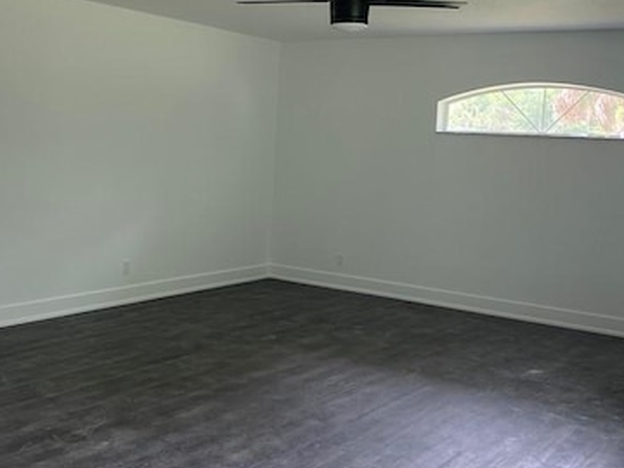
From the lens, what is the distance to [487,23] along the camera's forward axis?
6.59 m

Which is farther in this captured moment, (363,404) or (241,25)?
(241,25)

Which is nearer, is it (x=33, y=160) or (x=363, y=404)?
(x=363, y=404)

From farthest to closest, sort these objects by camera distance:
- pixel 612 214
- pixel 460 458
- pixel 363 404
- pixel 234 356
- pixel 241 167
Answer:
pixel 241 167 → pixel 612 214 → pixel 234 356 → pixel 363 404 → pixel 460 458

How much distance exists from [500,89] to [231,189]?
2.68 m

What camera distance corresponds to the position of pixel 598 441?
435 cm

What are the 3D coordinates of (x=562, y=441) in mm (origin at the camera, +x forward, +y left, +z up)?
(4322, -1266, -1048)

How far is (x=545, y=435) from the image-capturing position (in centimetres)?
438

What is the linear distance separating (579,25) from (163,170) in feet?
11.9

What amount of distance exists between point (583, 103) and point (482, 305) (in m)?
1.94

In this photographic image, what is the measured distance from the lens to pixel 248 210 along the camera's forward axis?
832 cm

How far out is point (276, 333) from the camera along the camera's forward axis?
6.28 meters

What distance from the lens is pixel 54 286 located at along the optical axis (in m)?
6.38

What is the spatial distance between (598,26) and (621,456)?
3.68 meters

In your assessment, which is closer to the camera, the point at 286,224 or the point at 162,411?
the point at 162,411

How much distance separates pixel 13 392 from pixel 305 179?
4388mm

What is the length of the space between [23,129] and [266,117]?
117 inches

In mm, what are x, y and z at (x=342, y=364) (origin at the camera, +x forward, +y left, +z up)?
(5535, -197, -862)

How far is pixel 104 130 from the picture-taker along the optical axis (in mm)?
6602

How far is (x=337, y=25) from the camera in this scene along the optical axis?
14.9ft

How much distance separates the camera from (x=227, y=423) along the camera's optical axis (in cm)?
428

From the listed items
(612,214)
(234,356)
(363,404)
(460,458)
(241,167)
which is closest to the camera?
(460,458)

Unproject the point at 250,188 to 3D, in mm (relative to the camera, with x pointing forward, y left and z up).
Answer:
(8312, 621, 463)
